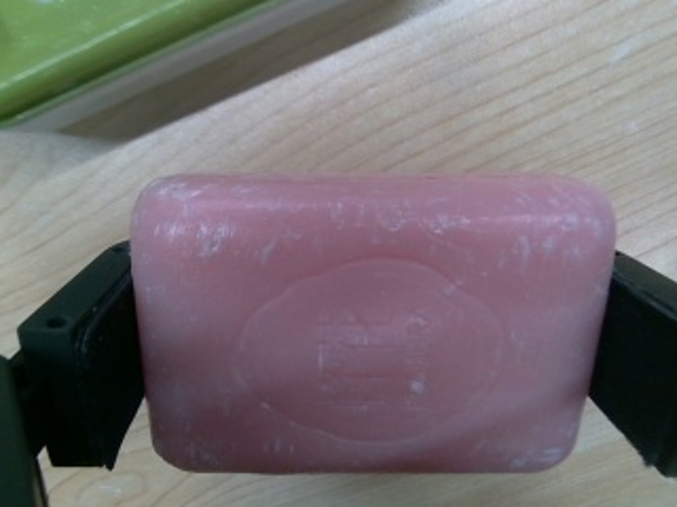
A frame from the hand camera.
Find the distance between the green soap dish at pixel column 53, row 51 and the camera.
8.2 cm
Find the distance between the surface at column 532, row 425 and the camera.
8.0 cm
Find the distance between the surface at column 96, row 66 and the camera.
8.4 cm
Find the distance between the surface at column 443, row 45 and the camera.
11.7 cm
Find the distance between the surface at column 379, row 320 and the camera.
7.3 cm
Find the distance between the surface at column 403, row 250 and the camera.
6.9 cm
